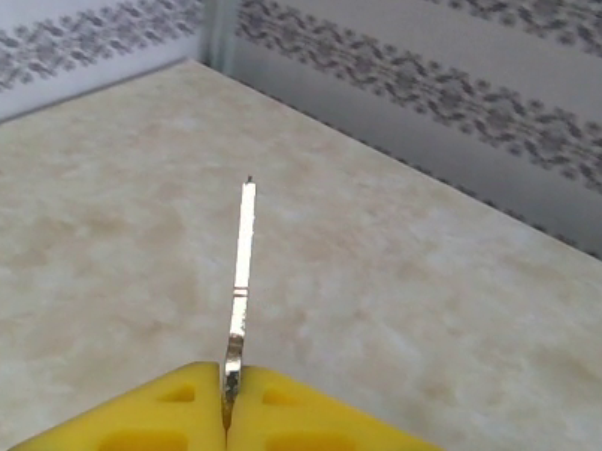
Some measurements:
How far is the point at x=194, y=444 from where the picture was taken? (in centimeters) Around 7.0 centimeters.
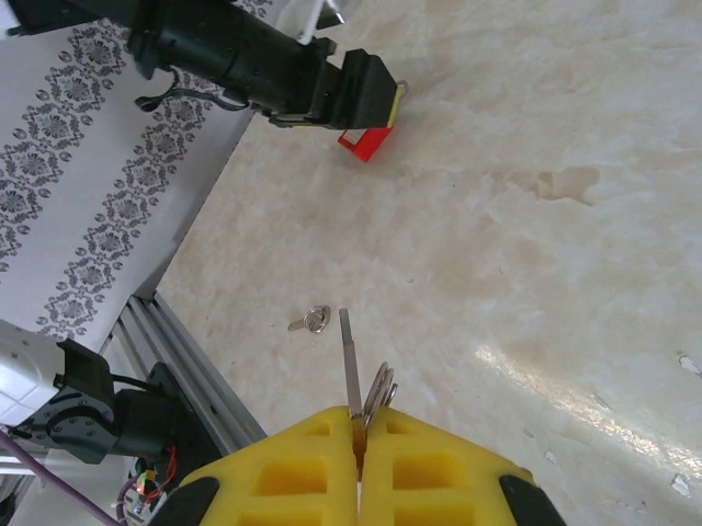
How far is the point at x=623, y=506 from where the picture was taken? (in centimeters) Around 20.0 centimeters.
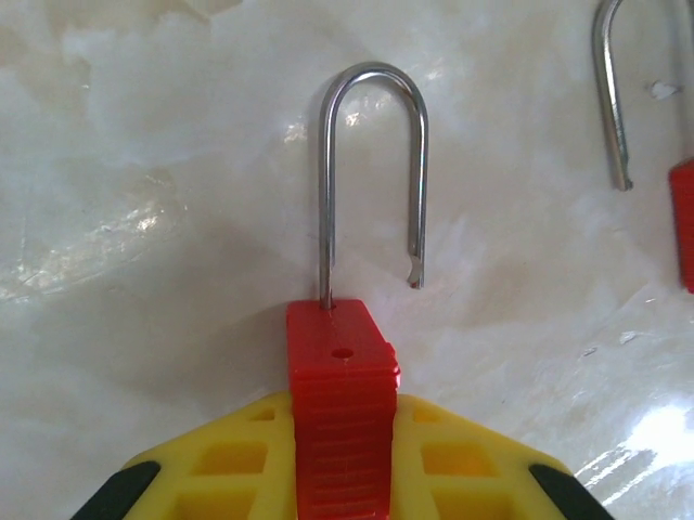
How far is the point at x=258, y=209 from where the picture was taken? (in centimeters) Around 10.4 centimeters.
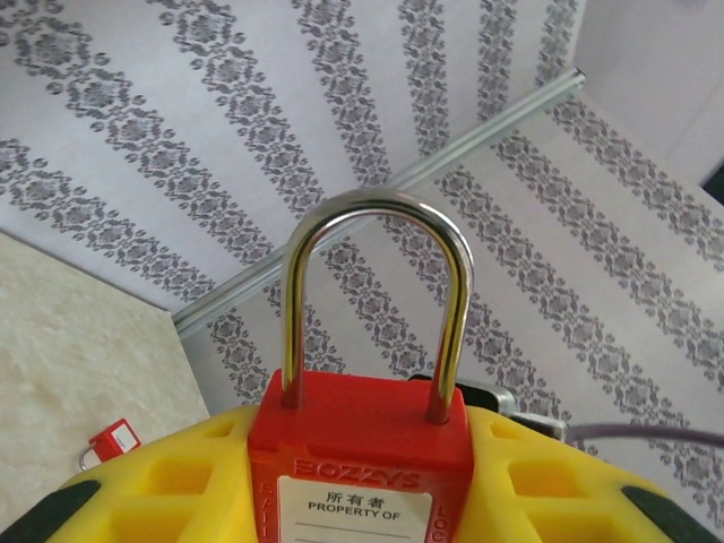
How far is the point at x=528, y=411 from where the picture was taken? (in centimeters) Around 71.4 centimeters.
